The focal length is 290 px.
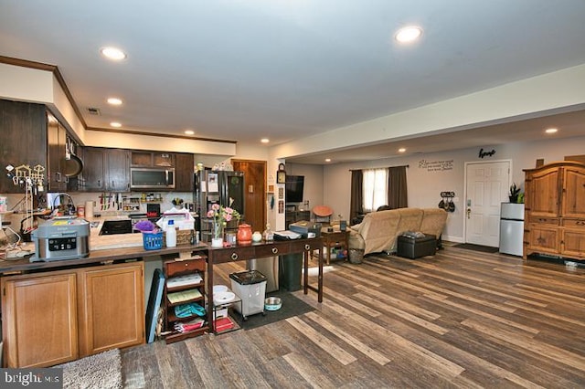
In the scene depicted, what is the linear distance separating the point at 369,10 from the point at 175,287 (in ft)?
8.79

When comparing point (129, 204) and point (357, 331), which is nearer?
point (357, 331)

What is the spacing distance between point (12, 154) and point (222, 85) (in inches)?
78.7

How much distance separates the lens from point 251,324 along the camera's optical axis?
2.98m

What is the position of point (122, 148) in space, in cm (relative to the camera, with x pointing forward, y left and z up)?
(546, 324, 88)

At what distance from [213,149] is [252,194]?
1482mm

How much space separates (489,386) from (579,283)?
3.62 m

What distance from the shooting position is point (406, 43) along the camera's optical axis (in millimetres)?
2154

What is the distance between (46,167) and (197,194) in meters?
3.26

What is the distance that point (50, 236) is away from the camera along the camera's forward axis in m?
2.17

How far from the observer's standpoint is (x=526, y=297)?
372 centimetres

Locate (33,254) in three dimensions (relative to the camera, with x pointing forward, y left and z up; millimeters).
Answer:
(2320, 2105, -486)

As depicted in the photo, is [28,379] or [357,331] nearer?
[28,379]

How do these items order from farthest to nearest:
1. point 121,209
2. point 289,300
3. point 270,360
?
point 121,209, point 289,300, point 270,360

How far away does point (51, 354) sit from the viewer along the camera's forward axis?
7.21 feet

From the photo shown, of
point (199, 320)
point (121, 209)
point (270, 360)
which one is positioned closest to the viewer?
point (270, 360)

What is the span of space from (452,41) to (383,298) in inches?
115

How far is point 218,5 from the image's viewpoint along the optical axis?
5.62 feet

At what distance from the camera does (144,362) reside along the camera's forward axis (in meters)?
2.32

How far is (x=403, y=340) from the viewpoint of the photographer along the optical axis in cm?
268

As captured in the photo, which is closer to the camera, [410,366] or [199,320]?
[410,366]

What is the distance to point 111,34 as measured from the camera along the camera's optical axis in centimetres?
205

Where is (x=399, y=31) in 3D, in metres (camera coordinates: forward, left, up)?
(1.99, -0.75, 1.14)
